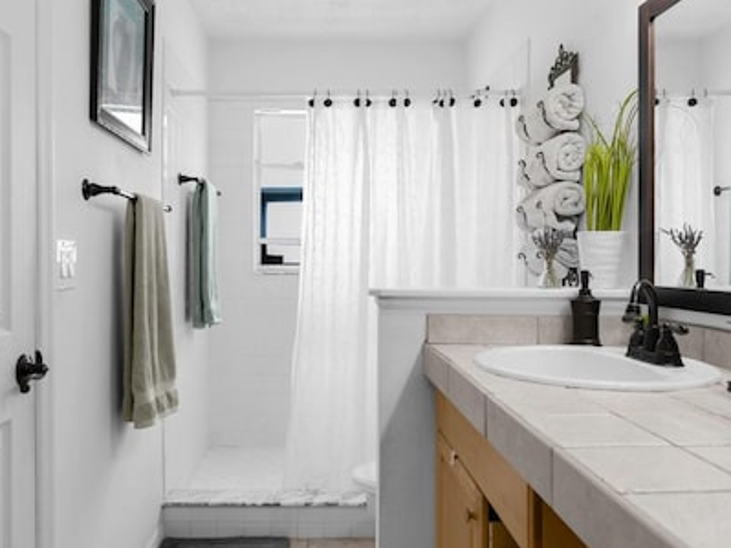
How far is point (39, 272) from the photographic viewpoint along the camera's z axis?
4.62ft

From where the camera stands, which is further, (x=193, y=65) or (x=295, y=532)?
(x=193, y=65)

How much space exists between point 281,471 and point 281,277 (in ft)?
3.68

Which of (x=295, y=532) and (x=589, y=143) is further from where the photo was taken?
(x=295, y=532)

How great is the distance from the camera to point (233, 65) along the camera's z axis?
3.83 meters

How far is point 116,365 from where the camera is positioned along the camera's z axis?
2.06m

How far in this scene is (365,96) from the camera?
9.42 feet

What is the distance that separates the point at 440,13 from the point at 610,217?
188 centimetres

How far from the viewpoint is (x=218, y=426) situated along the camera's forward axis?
12.5 feet

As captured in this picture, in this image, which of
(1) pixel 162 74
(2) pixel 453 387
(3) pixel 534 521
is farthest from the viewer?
(1) pixel 162 74

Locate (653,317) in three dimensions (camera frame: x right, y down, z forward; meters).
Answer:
(0.64, 0.10, 1.50)

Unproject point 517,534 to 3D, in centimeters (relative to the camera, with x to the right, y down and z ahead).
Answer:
(25, 42, 108)

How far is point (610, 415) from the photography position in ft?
3.41

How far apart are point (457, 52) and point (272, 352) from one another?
2076mm

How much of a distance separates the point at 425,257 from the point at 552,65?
2.98 feet

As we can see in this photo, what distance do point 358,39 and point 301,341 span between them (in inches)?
75.0

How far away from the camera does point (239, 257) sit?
383 cm

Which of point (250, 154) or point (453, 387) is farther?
point (250, 154)

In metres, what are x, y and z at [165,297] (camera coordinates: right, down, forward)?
(-0.67, 0.08, 2.18)

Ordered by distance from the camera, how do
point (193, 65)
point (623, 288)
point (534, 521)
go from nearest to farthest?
1. point (534, 521)
2. point (623, 288)
3. point (193, 65)

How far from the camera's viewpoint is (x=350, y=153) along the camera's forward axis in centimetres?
289

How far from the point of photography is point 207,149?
3.75m

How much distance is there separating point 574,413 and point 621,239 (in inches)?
43.3
